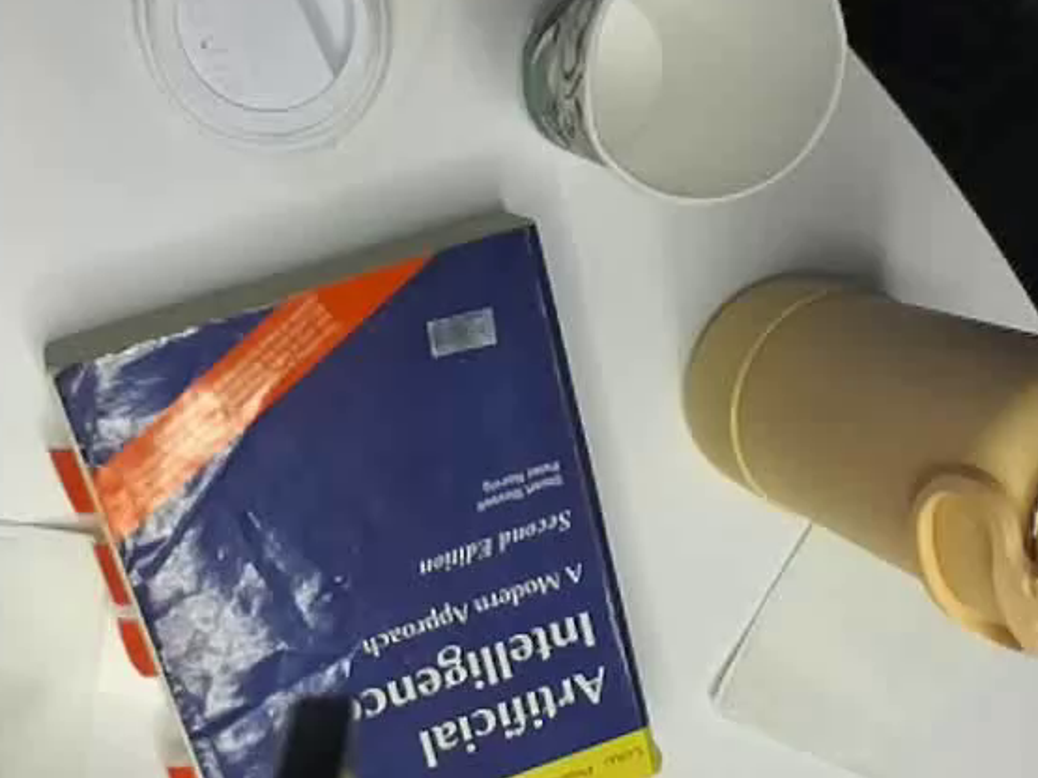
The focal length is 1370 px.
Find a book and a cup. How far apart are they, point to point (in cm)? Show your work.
Book: pixel (324, 416), depth ≈ 50.3 cm
Cup: pixel (681, 66), depth ≈ 51.4 cm
Offset in the image plane ≈ 18.8 cm
Depth offset = 51.4 - 50.3 = 1.1 cm
Straight-line distance = sqrt(offset in the image plane^2 + depth offset^2) = sqrt(18.8^2 + 1.1^2) = 18.8 cm
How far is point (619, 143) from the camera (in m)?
0.519
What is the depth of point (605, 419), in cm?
58.2
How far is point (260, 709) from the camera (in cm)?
53.2
